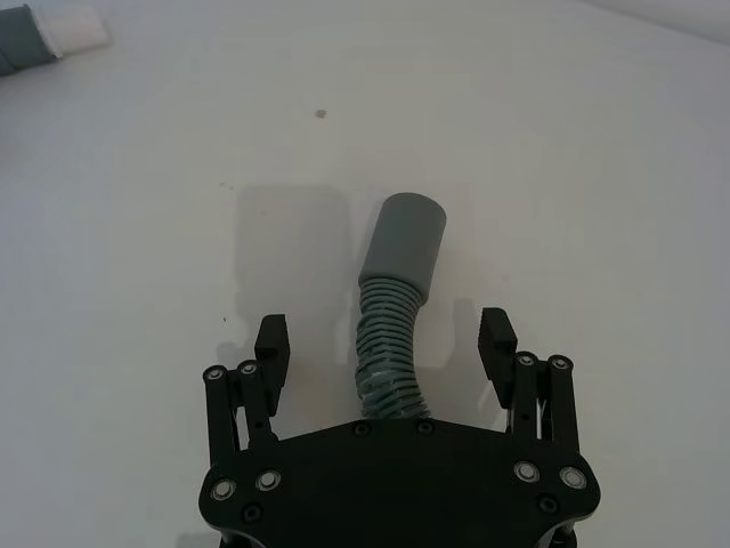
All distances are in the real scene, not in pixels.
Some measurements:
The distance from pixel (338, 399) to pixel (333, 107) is 137 mm.
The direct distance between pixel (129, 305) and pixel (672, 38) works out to 320 mm.
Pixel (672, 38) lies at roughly 258 mm from the camera.
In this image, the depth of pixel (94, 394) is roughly 158 mm.
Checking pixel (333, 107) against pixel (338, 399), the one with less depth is pixel (338, 399).
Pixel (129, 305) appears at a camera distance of 171 mm.
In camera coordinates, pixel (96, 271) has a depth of 176 mm.
